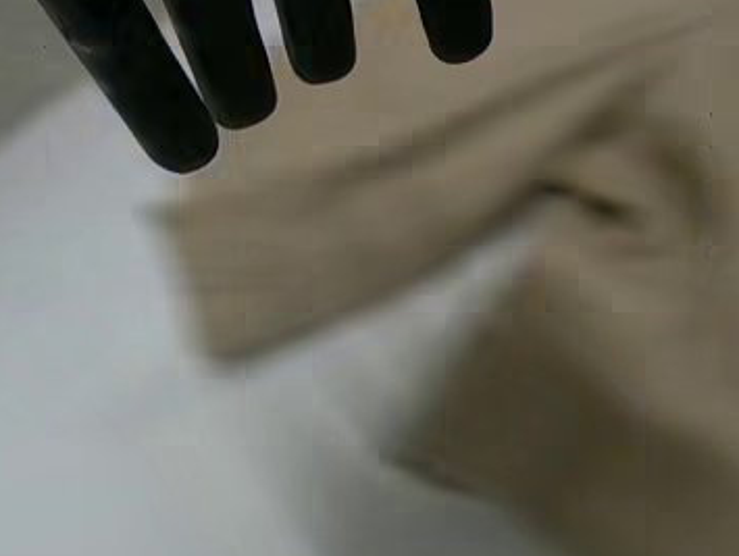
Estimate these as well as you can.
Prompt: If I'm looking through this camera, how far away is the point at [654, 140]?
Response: approximately 13.7 in

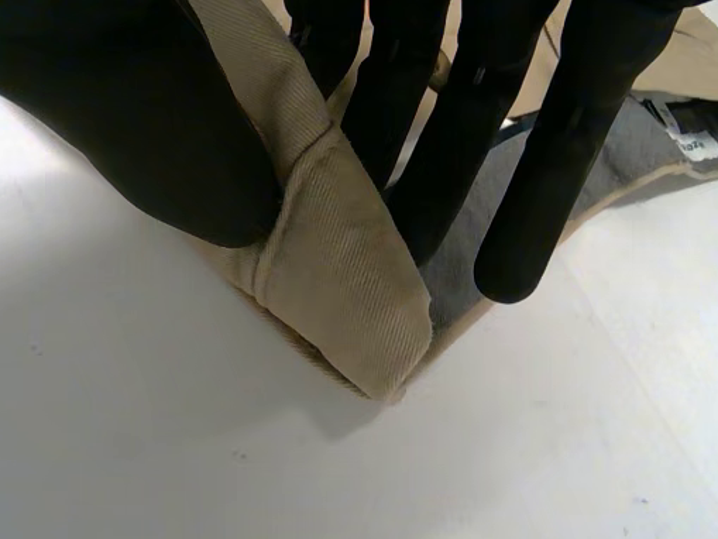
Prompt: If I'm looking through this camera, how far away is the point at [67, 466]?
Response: approximately 4.4 in

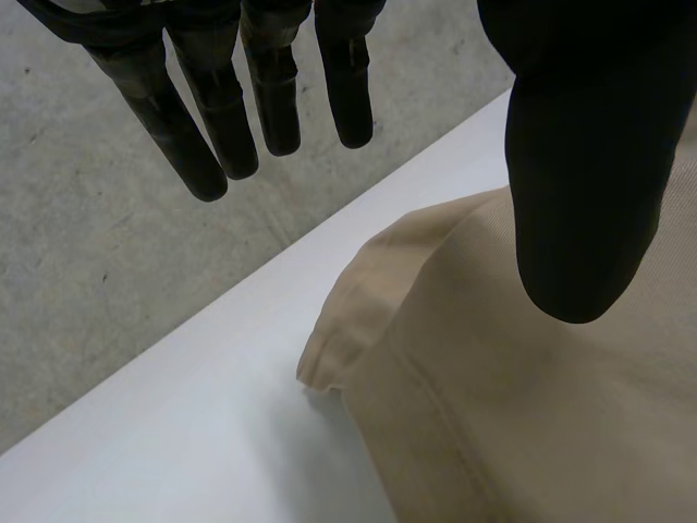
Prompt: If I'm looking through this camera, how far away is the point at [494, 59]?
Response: approximately 29.1 in

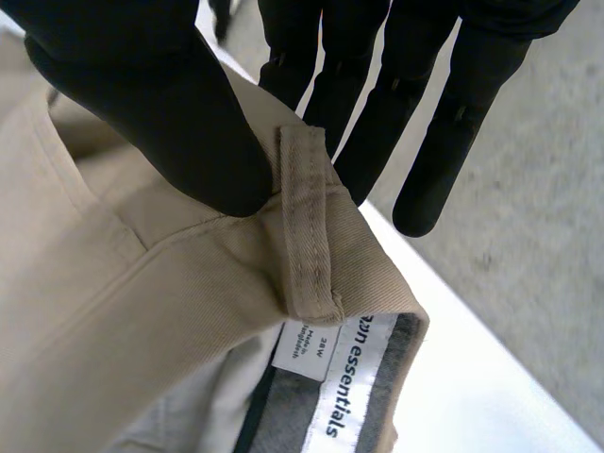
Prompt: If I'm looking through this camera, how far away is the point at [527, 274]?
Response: approximately 21.8 in

